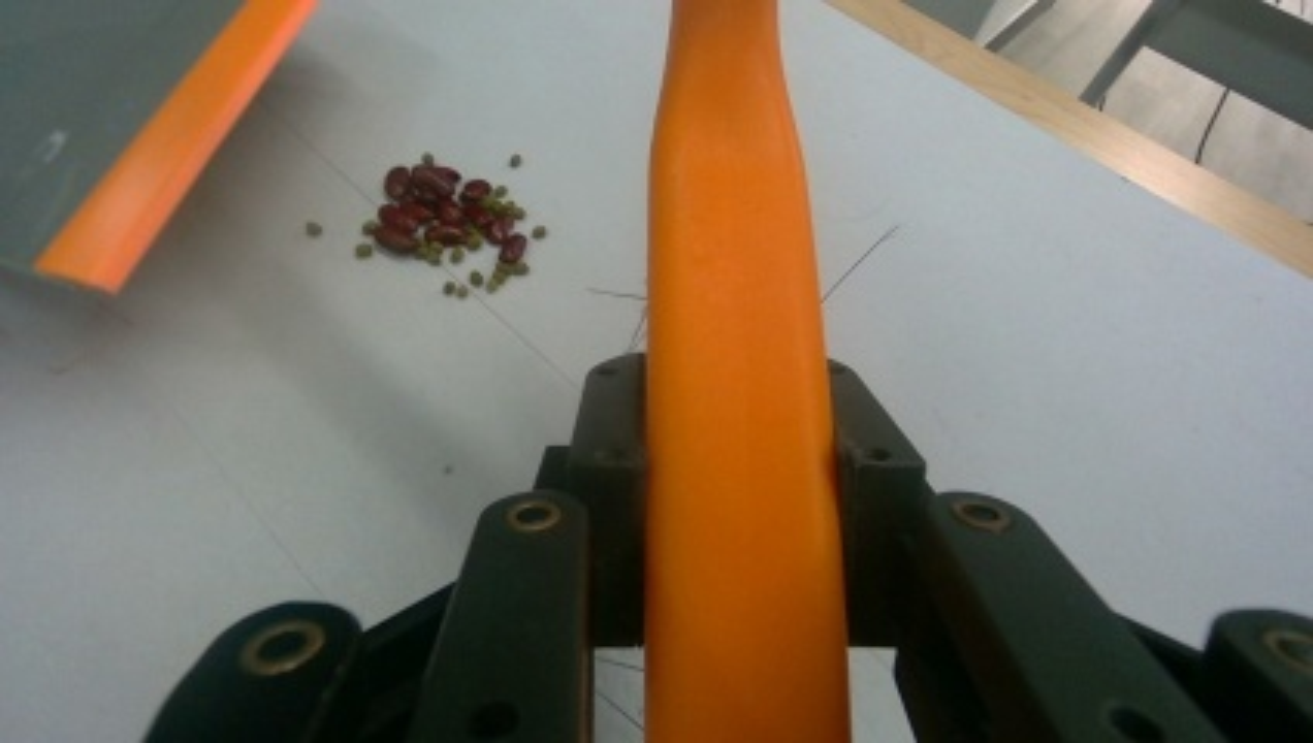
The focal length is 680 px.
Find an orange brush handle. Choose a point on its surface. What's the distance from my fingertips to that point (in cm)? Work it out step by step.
Where the fingertips would meet: at (708, 410), depth ≈ 11.2 cm
Orange brush handle: at (744, 555), depth ≈ 7.6 cm
Forward = object depth - fingertip depth = 7.6 - 11.2 = -3.6 cm
Right of the fingertips ≈ 0.1 cm
Down from the fingertips ≈ 1.4 cm
Distance = √(forward² + right² + down²) = √((-3.6)² + 0.1² + 1.4²) = 3.9 cm
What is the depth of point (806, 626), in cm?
7.2
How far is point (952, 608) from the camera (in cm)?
6.3
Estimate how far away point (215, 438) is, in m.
0.188
